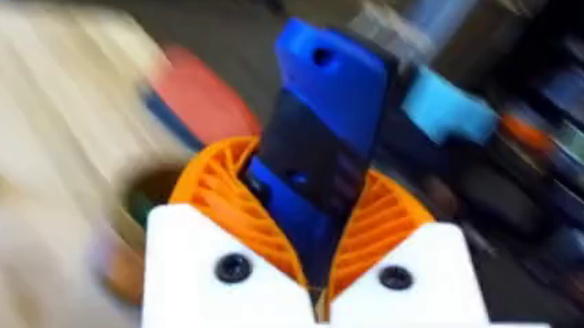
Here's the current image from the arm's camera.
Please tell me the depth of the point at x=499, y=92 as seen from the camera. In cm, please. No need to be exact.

~342 centimeters.

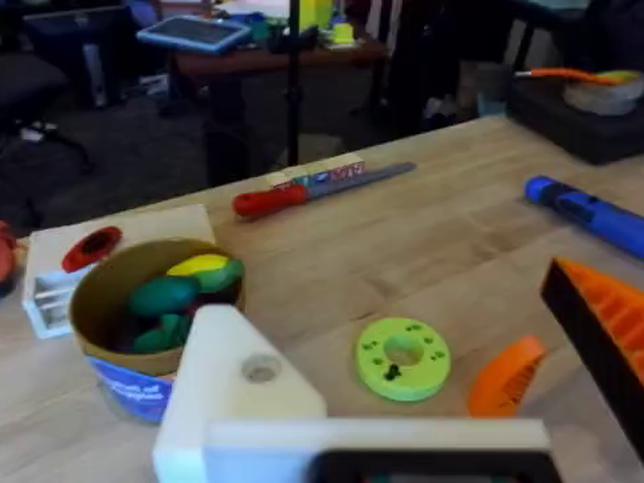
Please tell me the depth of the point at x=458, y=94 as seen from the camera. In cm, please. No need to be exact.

~243 centimeters.

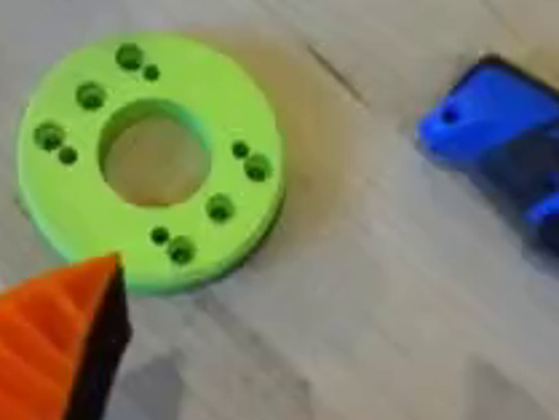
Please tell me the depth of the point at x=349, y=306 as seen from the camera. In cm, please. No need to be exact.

~35 centimeters.

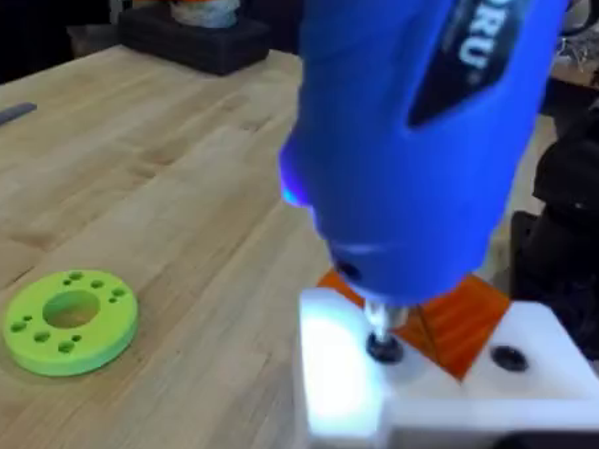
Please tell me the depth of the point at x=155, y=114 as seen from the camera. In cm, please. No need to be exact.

~66 centimeters.

